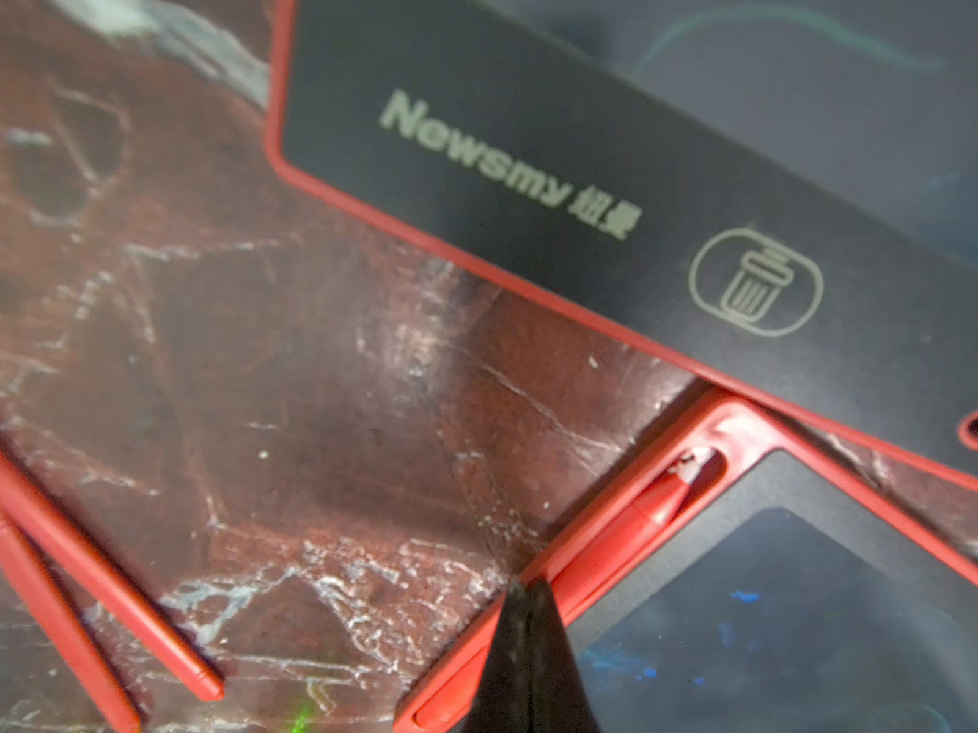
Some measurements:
[request] Robot, how far are your fingertips from the red stylus @ (70, 556)? A rough figure will do.
[reply] It's 11 centimetres.
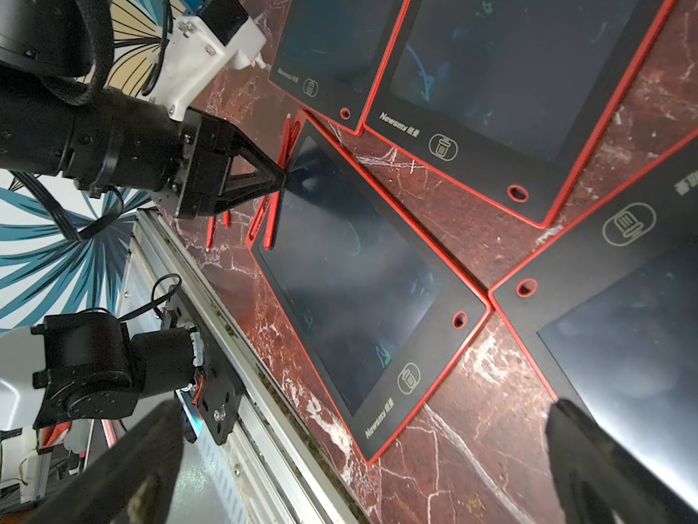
[request] Robot, how far are your fingertips from the angled tablet @ (387, 310)? A rough figure will do.
[reply] It's 15 centimetres.
